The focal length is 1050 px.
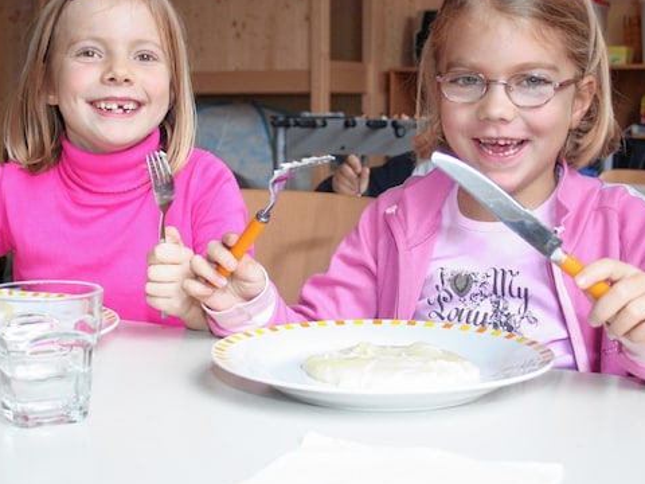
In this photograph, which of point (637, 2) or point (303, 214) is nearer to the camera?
point (303, 214)

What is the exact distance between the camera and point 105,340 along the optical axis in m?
1.15

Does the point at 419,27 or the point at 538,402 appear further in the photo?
the point at 419,27

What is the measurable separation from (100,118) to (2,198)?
8.5 inches

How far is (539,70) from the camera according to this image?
4.31ft

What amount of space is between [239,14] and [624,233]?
5.02 metres

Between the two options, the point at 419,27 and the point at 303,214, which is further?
the point at 419,27

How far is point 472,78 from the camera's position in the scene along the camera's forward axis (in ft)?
4.36

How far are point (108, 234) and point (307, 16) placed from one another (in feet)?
14.5

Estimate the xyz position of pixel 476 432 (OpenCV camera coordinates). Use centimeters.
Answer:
(12, 15, 81)

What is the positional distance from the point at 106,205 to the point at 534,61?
2.23ft

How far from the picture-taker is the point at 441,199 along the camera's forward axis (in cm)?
143

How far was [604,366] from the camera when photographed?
1238 mm

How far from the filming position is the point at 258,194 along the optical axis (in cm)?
169

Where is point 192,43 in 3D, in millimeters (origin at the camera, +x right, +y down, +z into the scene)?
(-765, -1169, 6181)

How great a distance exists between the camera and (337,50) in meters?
6.08

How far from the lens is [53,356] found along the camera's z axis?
0.85 metres

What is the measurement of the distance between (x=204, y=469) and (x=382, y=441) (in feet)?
0.48

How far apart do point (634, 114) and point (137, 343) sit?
5438mm

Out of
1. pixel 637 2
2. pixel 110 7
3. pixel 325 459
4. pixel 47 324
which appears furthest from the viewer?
pixel 637 2

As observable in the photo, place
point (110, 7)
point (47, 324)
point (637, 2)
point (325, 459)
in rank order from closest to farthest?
point (325, 459) < point (47, 324) < point (110, 7) < point (637, 2)

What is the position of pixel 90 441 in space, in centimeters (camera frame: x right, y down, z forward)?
(-17, 15, 78)

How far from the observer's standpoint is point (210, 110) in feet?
18.2
